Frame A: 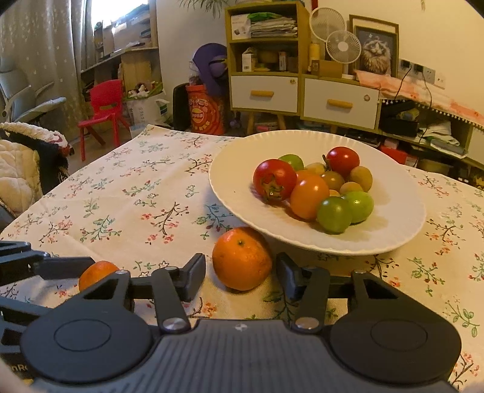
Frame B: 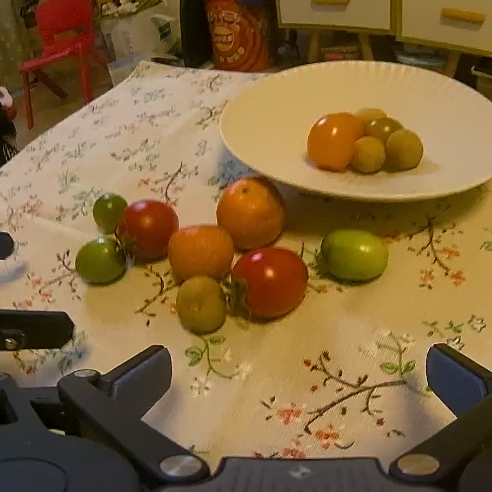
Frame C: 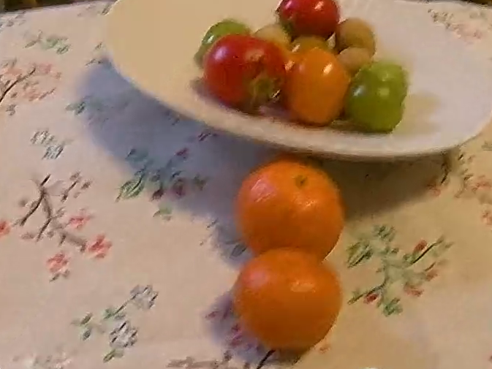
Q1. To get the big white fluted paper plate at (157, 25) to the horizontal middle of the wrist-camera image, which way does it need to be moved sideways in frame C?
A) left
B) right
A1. B)

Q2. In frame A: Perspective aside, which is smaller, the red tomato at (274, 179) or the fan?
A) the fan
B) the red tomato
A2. B)

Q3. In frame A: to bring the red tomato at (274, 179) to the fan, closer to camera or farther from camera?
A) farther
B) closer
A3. A)

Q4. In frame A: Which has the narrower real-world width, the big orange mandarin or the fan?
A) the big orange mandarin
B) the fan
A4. A)

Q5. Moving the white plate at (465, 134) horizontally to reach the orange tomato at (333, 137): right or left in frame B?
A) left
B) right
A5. A)

